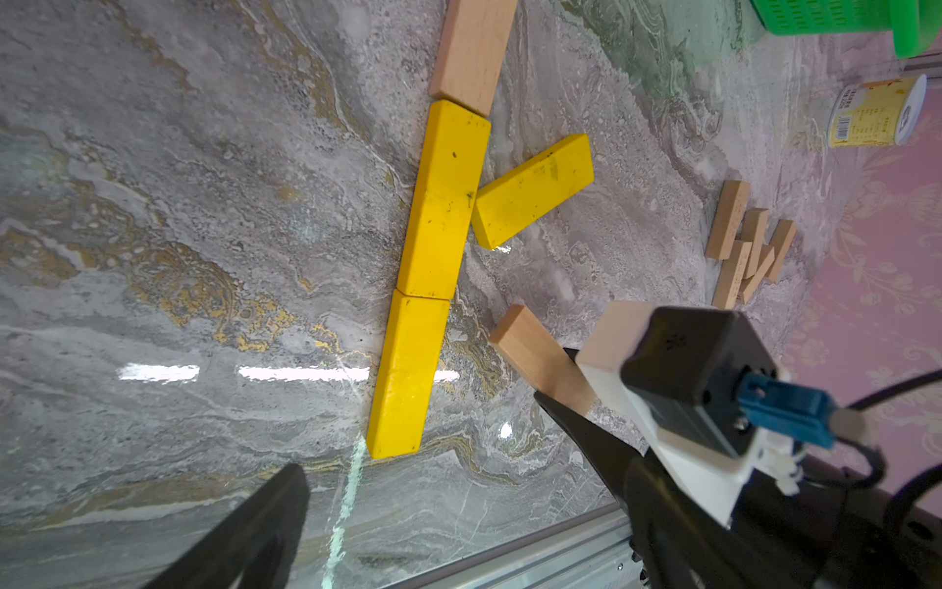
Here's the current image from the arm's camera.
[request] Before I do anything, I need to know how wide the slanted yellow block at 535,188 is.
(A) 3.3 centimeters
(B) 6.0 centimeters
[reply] A
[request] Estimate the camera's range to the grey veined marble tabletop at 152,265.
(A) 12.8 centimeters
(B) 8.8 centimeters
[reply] A
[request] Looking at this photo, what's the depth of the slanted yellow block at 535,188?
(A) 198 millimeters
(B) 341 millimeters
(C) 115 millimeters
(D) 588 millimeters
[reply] A
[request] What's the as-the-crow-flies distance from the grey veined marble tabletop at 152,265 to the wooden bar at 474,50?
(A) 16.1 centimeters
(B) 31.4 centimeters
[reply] A
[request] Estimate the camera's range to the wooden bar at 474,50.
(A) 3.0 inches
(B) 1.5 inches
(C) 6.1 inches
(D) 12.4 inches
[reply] C
